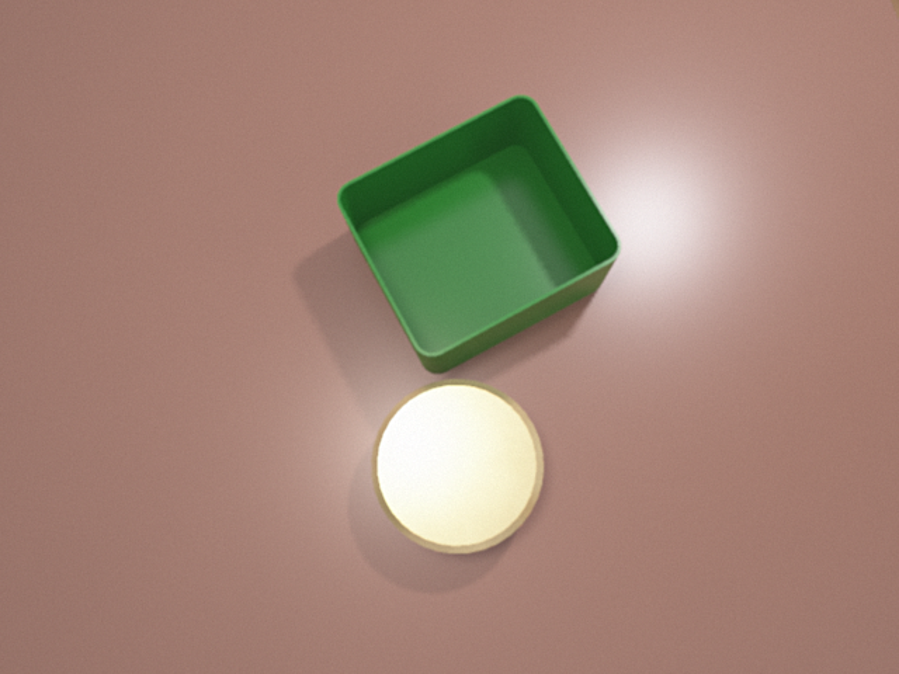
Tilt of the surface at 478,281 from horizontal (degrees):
0 degrees
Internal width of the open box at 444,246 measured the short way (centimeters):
9.5 centimeters
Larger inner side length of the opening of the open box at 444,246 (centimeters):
10.9 centimeters
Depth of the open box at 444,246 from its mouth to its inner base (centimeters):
5.6 centimeters
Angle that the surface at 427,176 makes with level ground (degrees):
90 degrees
